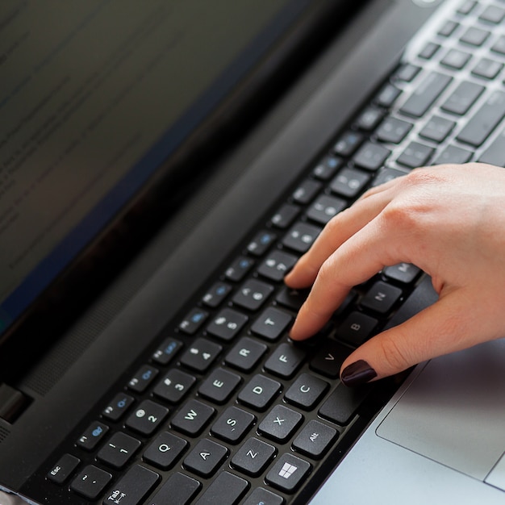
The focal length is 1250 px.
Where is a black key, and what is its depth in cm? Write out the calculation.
Position in the image: (425, 94)
Opposite edges: (406, 114), (444, 75)
Apparent span = sqrt((444 - 406)**2 + (114 - 75)**2) = 54 px
True span ~ 2.9 cm
Depth = focal length * true span / apparent span = 1250 * 2.9 / 54 = 67.1 cm
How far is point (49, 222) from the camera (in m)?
0.60
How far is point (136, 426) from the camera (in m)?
0.56
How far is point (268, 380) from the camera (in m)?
0.57
